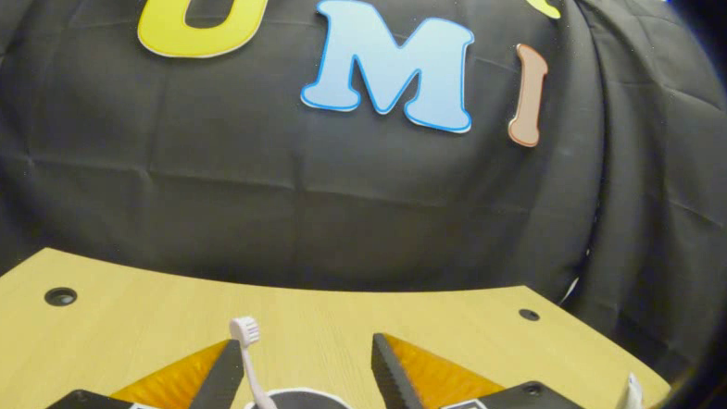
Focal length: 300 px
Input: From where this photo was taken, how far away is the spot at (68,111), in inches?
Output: 14.3 inches
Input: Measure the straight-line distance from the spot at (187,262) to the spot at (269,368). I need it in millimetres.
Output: 344 millimetres
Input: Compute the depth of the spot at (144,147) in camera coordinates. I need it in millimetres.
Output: 443 millimetres
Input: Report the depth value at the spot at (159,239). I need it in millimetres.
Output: 483 millimetres
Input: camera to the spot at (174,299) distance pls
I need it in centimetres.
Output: 36.2 centimetres
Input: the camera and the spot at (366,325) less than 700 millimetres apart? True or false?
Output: true
